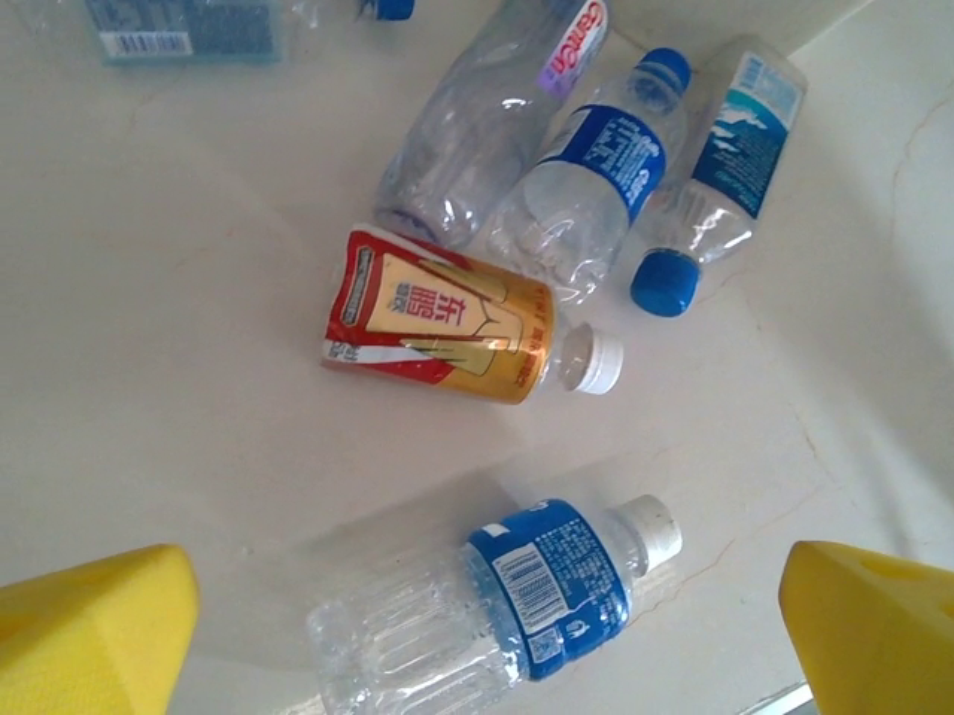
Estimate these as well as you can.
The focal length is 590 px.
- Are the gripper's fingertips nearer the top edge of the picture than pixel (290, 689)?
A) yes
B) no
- A
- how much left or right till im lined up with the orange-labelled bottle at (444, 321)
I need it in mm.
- 16 mm to the left
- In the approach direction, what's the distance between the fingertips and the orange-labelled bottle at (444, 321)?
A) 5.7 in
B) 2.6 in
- A
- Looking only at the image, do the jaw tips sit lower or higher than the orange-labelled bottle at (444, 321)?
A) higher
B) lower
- B
